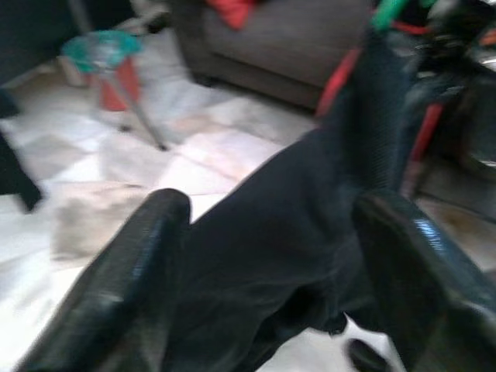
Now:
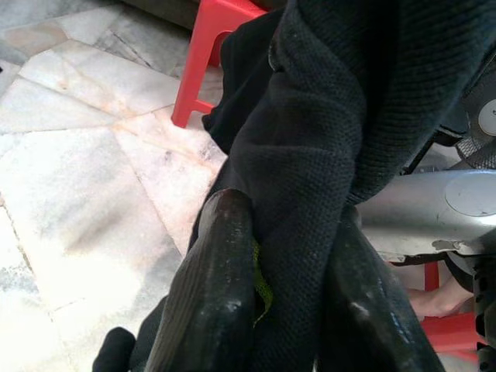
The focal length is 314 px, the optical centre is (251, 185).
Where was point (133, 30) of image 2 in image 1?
[262, 113]
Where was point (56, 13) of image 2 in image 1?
[205, 104]
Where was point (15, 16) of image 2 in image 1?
[179, 110]
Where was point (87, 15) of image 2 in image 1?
[227, 104]
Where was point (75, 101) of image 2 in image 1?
[214, 172]
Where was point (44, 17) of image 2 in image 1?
[197, 108]
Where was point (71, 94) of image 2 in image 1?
[212, 166]
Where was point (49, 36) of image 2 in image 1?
[200, 122]
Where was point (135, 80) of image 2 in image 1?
[261, 154]
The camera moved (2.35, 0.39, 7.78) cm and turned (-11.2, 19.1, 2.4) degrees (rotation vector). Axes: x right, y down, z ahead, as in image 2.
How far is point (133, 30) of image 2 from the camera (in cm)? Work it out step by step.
Same point in image 1: (262, 113)
Lens distortion: small
Without the rotation = (262, 113) rotated by (11.2, -19.1, -2.4) degrees = (146, 40)
Shift in x = 146 - 133 = 13 px
Pixels from centre = 146 - 251 = -105 px
Depth = (focal length · move right - pixels from centre · move ahead) / shift = (314 · 2.35 - (-105) · 7.78) / 13 = (737.9 - (-816.9)) / 13 = 1554.8 / 13 = 119.6 cm
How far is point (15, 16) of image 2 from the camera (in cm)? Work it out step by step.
Same point in image 1: (179, 110)
Lens distortion: small
Without the rotation = (179, 110) rotated by (11.2, -19.1, -2.4) degrees = (38, 29)
Shift in x = 38 - 15 = 23 px
Pixels from centre = 38 - 251 = -213 px
Depth = (focal length · move right - pixels from centre · move ahead) / shift = (314 · 2.35 - (-213) · 7.78) / 23 = (737.9 - (-1657.14)) / 23 = 2395.04 / 23 = 104.1 cm
